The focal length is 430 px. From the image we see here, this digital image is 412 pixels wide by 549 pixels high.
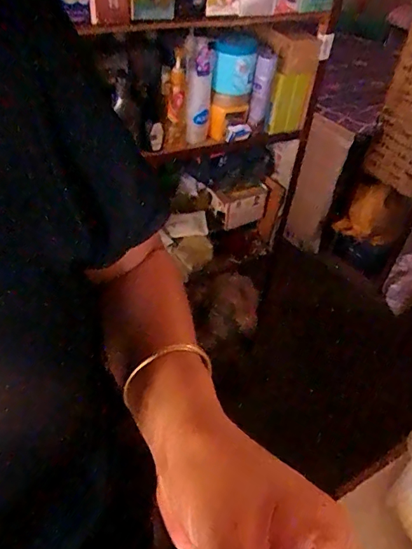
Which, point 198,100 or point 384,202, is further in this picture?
point 384,202

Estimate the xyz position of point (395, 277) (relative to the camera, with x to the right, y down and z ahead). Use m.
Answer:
(0.921, 0.014, 2.082)

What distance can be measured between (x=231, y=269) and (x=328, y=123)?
88.3cm

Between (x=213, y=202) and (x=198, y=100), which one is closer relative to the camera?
(x=198, y=100)

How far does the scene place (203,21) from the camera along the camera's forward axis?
832mm

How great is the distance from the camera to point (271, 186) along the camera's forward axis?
1324 mm

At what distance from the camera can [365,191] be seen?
1.987m

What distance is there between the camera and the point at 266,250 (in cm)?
141.2

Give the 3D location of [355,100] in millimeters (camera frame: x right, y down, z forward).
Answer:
(672, -780, 1925)

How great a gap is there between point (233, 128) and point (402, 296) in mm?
1469

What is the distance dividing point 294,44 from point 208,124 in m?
0.250

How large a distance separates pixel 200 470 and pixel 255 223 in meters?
1.252

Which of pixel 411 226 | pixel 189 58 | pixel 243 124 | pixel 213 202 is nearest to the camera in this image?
pixel 189 58

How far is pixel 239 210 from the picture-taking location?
1301 millimetres

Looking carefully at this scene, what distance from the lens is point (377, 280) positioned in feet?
7.025

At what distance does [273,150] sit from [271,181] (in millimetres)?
125

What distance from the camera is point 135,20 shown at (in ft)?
2.510

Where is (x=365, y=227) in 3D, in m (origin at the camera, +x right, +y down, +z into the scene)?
(0.777, -0.231, 2.092)

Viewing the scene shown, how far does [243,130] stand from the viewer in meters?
1.024

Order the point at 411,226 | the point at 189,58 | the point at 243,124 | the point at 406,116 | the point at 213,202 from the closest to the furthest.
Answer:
the point at 189,58
the point at 243,124
the point at 213,202
the point at 406,116
the point at 411,226

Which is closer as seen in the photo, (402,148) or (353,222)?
(402,148)

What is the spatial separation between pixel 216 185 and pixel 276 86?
32.5cm

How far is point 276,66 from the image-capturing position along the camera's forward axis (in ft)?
3.248
